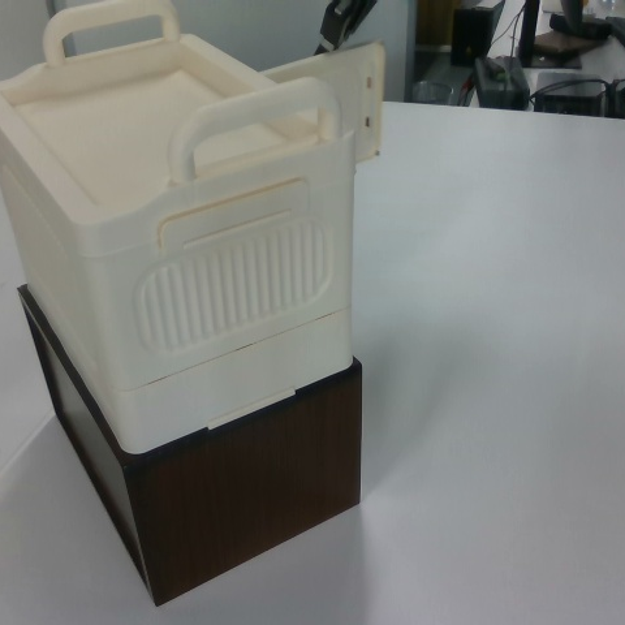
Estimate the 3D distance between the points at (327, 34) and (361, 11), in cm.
4.9
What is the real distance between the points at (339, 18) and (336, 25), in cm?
1.3
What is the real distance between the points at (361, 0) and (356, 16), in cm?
2.5
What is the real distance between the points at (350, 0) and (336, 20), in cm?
2.8
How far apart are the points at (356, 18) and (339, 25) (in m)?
0.04
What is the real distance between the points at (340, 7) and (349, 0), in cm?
1.4
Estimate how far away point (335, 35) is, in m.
0.96
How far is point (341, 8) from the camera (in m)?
0.93
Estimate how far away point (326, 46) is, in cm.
100.4
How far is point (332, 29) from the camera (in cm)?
95.4
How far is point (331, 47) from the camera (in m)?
1.00
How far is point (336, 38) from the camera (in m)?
0.96
